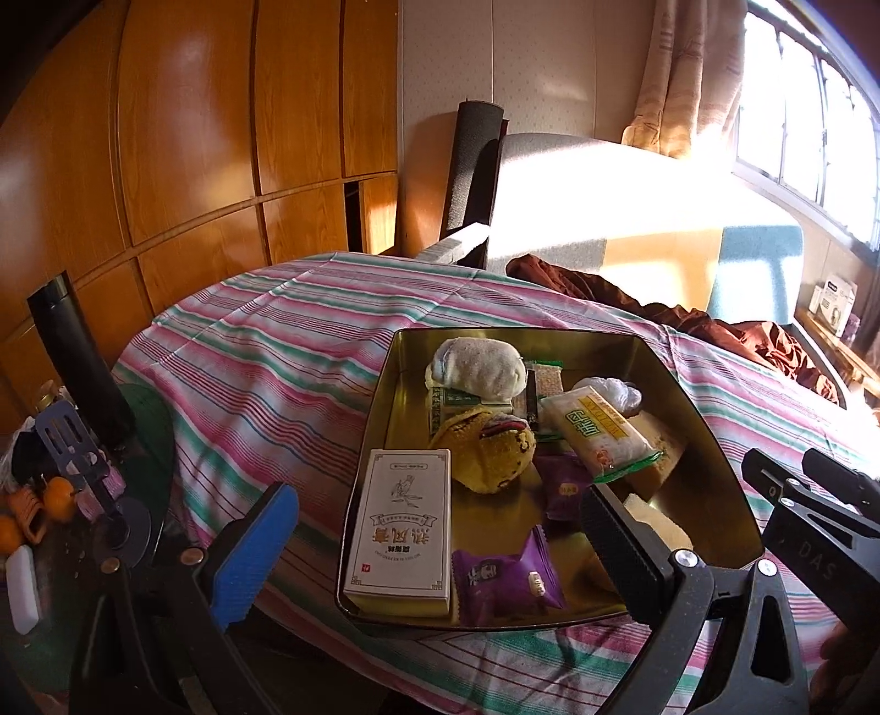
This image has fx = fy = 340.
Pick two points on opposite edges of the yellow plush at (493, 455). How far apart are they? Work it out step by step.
Physical span ≈ 6.4 cm
Endpoints: (459, 413), (514, 480)
Span in the image = √((514 - 459)² + (480 - 413)²) = 87 px
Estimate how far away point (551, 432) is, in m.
0.28
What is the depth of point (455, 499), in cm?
24.2
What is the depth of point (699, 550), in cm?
18.3
